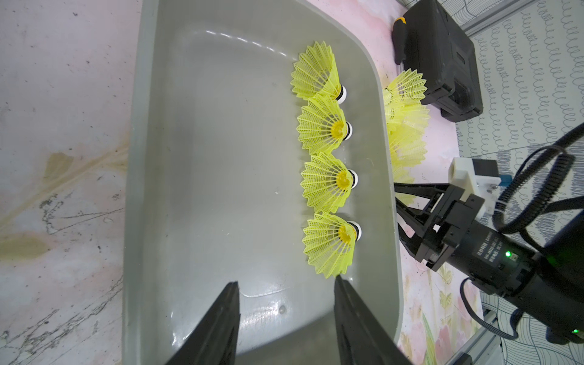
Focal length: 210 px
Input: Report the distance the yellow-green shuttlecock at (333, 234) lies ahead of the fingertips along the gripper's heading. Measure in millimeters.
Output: 138 millimeters
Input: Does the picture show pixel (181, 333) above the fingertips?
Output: No
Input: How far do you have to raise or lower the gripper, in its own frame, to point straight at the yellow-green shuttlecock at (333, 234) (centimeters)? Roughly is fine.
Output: Down 9 centimeters
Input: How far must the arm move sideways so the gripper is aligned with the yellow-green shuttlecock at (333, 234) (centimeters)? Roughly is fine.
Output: Right 6 centimeters
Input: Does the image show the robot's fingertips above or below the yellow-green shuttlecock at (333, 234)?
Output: Below
